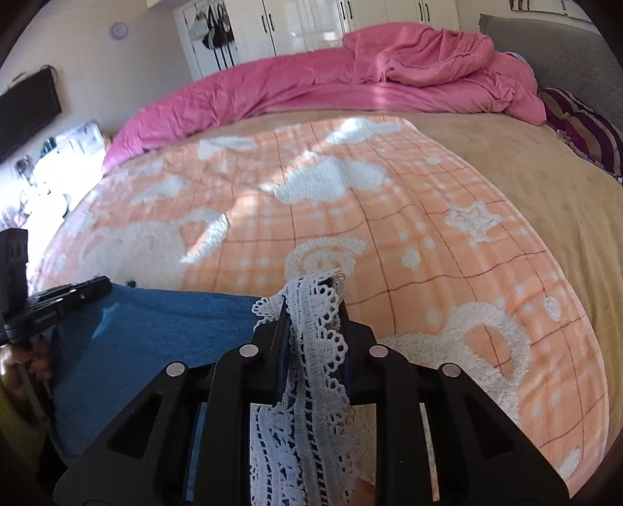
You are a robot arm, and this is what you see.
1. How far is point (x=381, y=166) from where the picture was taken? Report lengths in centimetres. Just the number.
29.0
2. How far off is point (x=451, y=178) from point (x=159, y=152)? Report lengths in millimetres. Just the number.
840
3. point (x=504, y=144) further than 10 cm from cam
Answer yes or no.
yes
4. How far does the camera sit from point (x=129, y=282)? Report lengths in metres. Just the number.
0.233
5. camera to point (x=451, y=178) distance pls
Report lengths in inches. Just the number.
10.0
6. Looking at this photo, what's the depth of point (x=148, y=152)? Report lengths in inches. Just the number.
28.1
